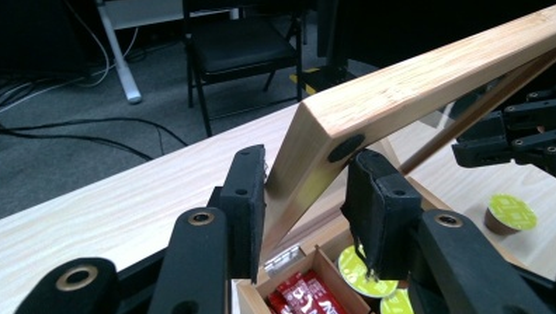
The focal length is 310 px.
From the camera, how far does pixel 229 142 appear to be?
1.622 ft

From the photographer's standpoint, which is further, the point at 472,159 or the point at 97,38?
the point at 97,38

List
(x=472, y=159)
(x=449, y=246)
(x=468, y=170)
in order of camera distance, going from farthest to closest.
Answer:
(x=468, y=170) → (x=472, y=159) → (x=449, y=246)

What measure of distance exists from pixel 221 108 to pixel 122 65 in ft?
2.26

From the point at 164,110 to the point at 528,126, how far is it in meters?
1.56

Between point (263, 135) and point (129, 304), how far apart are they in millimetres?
455

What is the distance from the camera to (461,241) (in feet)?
0.20

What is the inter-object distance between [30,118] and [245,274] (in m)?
1.86

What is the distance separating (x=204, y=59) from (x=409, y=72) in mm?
1143

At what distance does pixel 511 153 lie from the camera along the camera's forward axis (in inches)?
9.28

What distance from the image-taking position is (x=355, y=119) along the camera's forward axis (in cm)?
7.3

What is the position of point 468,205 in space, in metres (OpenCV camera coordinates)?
(0.264, 0.067, 0.416)

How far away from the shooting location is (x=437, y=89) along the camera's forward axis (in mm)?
84

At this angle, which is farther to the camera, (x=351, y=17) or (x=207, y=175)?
(x=351, y=17)

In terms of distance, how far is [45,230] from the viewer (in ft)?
1.21

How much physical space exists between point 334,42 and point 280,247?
4.677 feet

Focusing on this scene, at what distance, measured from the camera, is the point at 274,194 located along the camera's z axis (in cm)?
10.8

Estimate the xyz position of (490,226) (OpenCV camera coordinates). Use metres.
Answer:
(0.268, 0.088, 0.377)

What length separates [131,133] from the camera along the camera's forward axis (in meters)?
1.44

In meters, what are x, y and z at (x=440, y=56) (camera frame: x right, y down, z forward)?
(0.050, -0.031, 0.092)

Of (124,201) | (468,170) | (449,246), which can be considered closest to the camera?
(449,246)

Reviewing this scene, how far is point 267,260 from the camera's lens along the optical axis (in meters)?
0.27

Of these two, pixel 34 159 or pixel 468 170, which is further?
pixel 34 159
